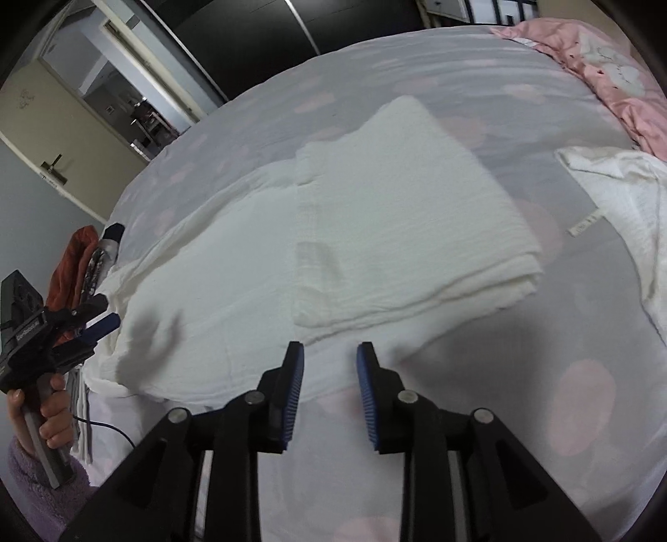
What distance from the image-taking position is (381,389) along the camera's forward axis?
85 mm

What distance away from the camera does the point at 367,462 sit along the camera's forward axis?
0.140 meters

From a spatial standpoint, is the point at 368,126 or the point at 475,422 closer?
the point at 475,422

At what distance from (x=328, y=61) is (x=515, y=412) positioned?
77.2 cm

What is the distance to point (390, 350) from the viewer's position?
0.168 metres

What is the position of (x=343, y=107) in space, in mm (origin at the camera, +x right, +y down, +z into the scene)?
(21, -275, 346)

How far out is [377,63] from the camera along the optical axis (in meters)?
0.404

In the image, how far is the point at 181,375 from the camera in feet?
0.737

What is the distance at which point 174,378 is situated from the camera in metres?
0.226

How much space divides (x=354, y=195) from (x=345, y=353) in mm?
140

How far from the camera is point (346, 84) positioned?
1.265ft

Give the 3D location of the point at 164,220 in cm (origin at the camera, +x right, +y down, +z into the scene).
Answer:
(-31.9, -11.3, 41.3)

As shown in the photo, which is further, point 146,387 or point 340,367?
point 146,387

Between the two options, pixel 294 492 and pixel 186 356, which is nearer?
pixel 294 492

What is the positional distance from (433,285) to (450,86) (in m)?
0.356

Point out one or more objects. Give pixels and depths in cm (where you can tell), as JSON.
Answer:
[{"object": "pink quilt", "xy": [617, 74]}, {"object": "white crinkled garment", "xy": [375, 224], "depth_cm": 20.7}]

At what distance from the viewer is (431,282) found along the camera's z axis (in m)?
0.165

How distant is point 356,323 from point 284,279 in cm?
8.1
